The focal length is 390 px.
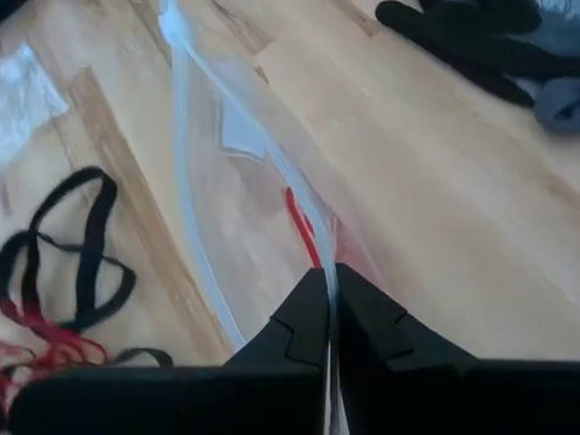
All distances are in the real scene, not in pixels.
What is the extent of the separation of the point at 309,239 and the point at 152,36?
27.5 cm

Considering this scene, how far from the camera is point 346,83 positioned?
288mm

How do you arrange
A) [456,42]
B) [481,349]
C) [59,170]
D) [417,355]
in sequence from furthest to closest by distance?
1. [59,170]
2. [456,42]
3. [481,349]
4. [417,355]

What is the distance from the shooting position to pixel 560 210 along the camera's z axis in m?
0.21

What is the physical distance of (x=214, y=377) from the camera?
0.03m

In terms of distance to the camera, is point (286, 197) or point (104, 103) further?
point (104, 103)

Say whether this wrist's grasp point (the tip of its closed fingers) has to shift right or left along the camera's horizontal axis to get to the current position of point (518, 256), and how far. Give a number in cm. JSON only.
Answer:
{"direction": "right", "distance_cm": 11.4}

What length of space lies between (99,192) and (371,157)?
22.4 centimetres

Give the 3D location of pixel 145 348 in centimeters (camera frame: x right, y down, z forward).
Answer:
(-10.0, 9.1, 27.0)

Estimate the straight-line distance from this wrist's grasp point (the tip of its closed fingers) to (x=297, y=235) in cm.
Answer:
15.1

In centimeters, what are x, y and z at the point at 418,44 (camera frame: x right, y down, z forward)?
(9.0, -12.2, 27.4)

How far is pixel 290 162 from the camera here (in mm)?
282

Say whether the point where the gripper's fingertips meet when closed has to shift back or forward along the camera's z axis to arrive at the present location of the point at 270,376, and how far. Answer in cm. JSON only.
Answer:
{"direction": "back", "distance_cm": 7.5}

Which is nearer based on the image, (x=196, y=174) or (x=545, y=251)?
(x=545, y=251)

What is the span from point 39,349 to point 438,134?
13.07 inches

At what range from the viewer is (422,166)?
247 millimetres

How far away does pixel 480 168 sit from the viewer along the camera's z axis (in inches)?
9.22

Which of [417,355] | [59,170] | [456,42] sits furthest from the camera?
[59,170]

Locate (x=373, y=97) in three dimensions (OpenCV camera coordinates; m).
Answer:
(0.059, -0.085, 0.276)

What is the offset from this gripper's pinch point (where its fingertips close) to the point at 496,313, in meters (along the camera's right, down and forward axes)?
(0.099, 0.032, 0.098)

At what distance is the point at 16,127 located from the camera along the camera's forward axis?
413 millimetres

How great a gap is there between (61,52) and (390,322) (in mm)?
495

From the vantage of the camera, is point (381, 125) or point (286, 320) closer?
point (286, 320)

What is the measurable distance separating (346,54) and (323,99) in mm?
41

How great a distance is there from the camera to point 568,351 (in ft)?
0.63

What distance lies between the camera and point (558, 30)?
9.13 inches

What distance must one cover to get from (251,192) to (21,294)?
217 mm
